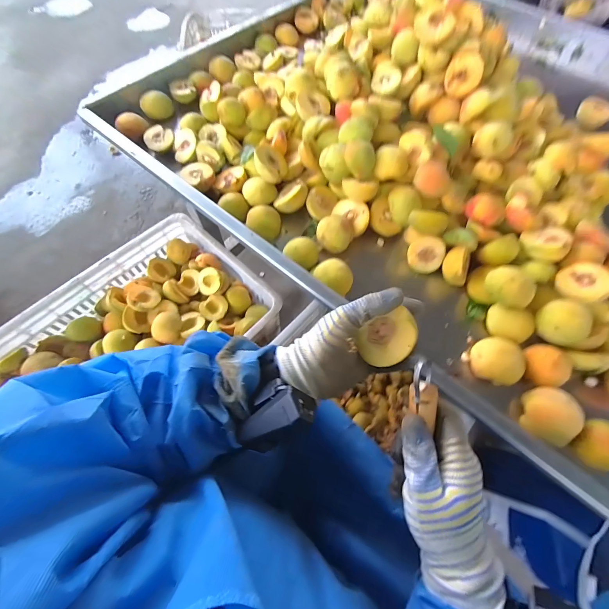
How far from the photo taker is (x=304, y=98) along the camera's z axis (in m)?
0.56

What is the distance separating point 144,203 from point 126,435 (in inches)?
40.05

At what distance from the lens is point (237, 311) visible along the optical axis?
2.191 ft

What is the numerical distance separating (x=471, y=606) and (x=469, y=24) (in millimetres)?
815

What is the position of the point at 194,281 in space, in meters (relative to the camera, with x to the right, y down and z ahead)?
(-0.241, -0.050, 0.671)

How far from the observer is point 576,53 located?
0.79 metres

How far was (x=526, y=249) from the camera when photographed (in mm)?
463

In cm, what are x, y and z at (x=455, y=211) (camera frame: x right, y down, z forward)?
(25.0, -15.4, 50.6)

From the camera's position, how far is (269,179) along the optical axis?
0.51 m

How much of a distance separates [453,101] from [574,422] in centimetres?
55.2

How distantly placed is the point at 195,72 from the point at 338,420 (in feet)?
2.57

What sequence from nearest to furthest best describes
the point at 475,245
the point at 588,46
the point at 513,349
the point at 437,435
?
the point at 437,435, the point at 513,349, the point at 475,245, the point at 588,46

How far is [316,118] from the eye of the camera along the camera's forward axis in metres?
0.53

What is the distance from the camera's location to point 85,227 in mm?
1004

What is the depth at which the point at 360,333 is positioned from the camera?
0.30 meters

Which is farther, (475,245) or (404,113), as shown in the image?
(404,113)

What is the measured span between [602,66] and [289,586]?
1.23 metres

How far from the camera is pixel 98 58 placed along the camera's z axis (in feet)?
4.53

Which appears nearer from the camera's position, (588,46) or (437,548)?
(437,548)

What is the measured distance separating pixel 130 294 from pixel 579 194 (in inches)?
32.31

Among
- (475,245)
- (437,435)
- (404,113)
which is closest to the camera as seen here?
(437,435)

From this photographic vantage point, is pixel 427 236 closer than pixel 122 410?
No

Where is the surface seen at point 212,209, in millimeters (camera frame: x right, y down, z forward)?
(-148, -152, 489)
